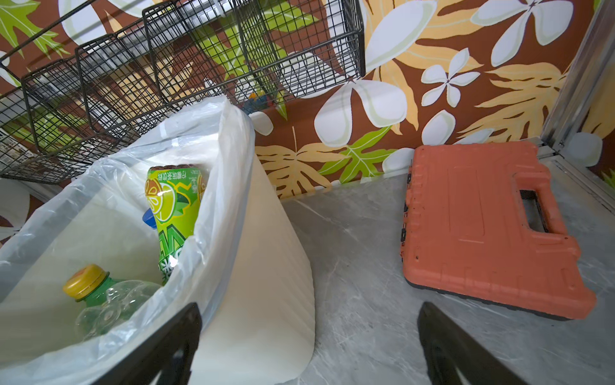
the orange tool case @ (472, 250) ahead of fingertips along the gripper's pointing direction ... 169 mm
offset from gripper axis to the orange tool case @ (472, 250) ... Right 226 mm, down 111 mm
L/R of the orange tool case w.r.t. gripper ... Right
